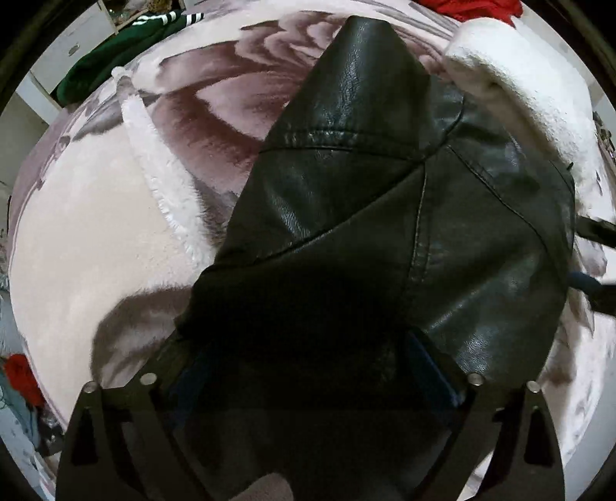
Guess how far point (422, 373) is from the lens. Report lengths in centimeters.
8.7 cm.
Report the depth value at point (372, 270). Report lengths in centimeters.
12.0 cm.
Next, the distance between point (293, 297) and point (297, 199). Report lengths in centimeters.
5.1 cm.
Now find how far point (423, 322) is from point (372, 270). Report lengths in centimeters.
4.3 cm.
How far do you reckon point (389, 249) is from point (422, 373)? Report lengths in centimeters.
6.6 cm.
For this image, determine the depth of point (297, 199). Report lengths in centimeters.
12.3 cm.
